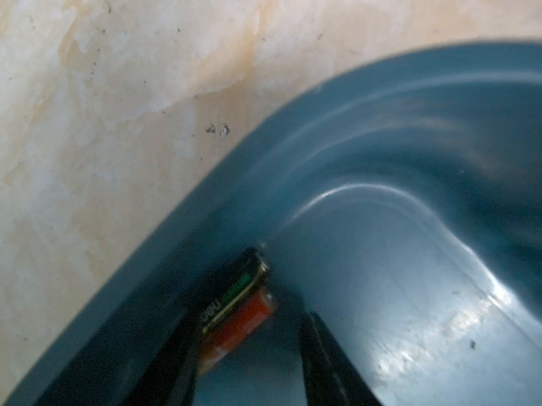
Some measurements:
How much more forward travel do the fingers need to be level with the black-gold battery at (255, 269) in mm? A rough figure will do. Around 12 mm to go.
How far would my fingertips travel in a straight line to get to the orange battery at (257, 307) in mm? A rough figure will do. 6 mm in a straight line.
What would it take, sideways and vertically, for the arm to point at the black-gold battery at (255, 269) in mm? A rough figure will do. Roughly 1 mm left and 15 mm up.
